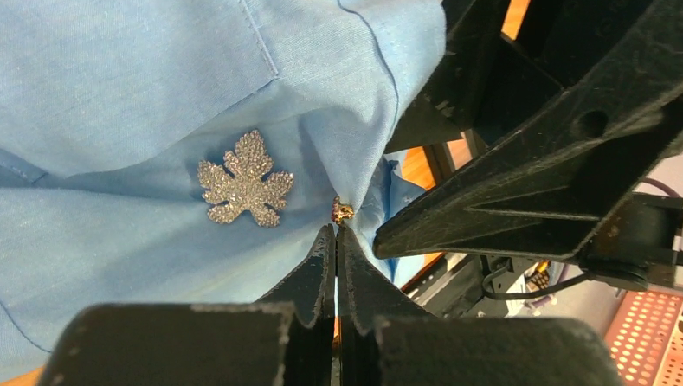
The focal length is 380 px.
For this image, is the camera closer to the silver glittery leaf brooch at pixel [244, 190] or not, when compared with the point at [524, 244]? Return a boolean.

False

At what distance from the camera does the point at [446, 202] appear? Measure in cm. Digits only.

12.4

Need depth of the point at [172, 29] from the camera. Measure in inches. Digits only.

5.1

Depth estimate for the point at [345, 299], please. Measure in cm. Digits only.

8.2

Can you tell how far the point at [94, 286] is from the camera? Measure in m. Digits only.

0.163

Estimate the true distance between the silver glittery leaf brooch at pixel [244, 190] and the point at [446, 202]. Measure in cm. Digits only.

10.2

